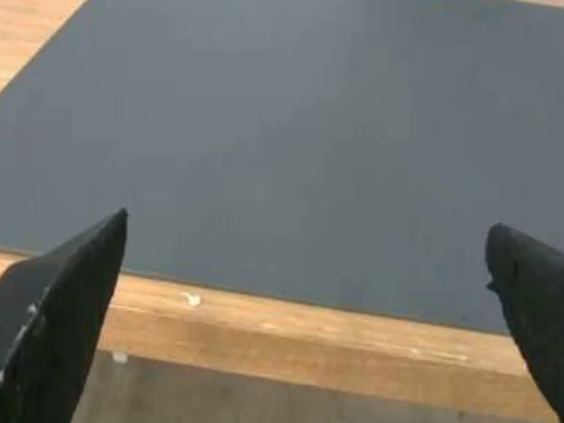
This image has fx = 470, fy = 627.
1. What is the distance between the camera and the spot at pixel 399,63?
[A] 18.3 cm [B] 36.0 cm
[B] 36.0 cm
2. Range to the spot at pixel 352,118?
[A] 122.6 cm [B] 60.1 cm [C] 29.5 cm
[C] 29.5 cm
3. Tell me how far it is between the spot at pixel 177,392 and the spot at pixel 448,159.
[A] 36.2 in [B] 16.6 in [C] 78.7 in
[A] 36.2 in
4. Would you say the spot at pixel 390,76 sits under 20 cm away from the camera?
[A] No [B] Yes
[A] No
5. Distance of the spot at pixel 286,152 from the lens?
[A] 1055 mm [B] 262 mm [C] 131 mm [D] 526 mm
[B] 262 mm
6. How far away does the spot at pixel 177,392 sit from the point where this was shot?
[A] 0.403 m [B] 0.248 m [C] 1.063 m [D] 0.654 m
[C] 1.063 m
